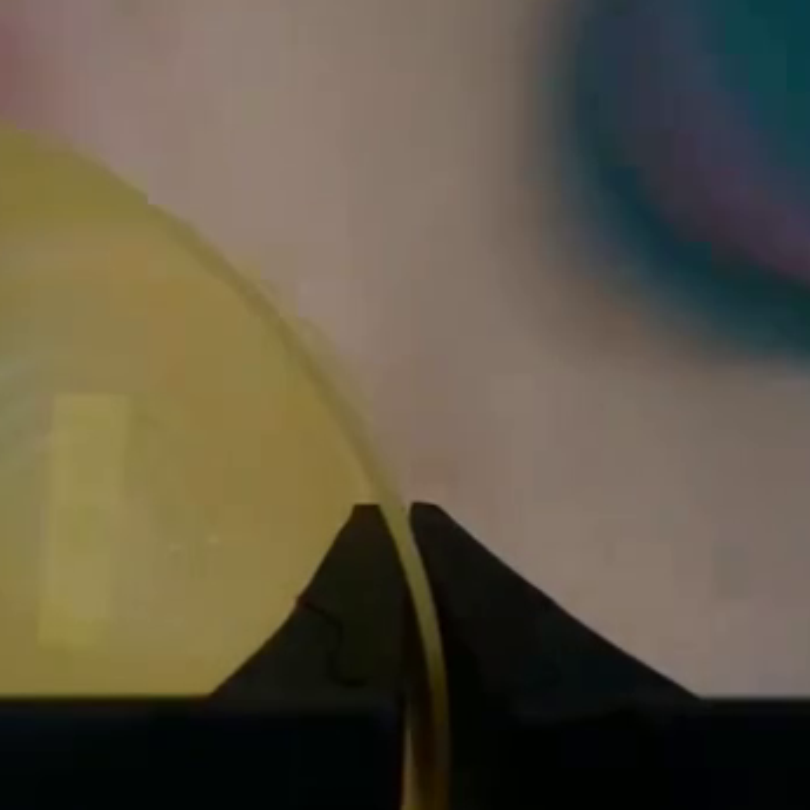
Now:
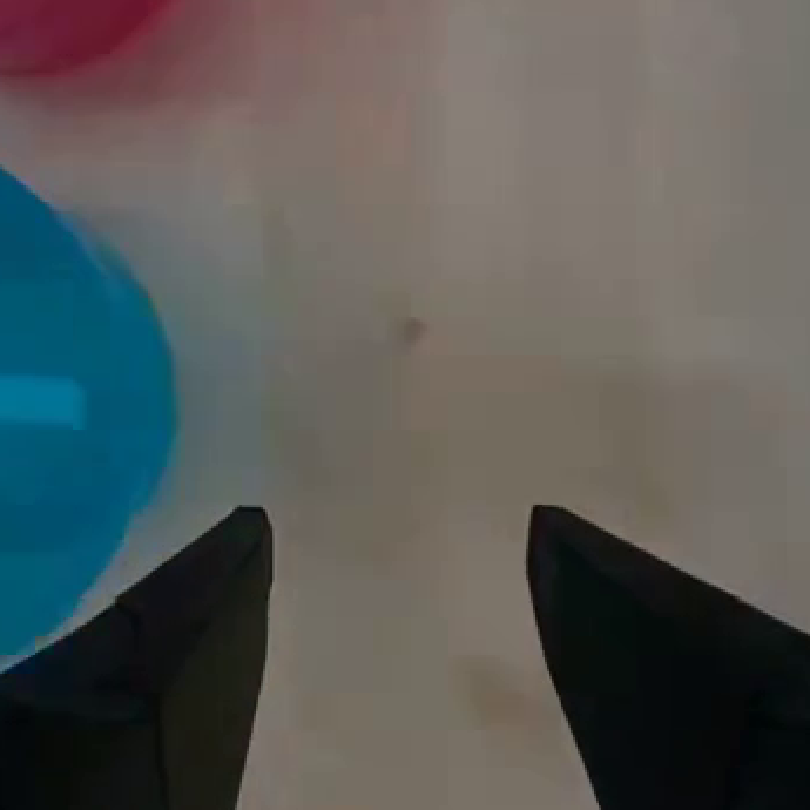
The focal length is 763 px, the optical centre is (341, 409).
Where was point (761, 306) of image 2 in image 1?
[311, 266]
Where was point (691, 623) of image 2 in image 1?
on the gripper
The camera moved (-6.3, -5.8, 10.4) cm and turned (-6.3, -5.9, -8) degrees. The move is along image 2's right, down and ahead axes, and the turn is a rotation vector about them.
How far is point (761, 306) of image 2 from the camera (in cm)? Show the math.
Match in image 1: (311, 266)
Lens distortion: small
Corrected for the turn = (311, 266) rotated by (6.3, 5.9, 8) degrees = (417, 179)
Parallax in x = 417 - 761 = -344 px
Pixels from centre = 417 - 341 = 76 px
Depth = (focal length * move right - pixels from centre * move ahead) / parallax = (763 * (-6.3) - 76 * 10.4) / (-344) = (-4806.9 - 790.4) / (-344) = -5597.3 / (-344) = 16.3 cm
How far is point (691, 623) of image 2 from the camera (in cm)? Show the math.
Match in image 1: it moves with the camera, so can't triangulate
Depth by eye: about 7.0 cm
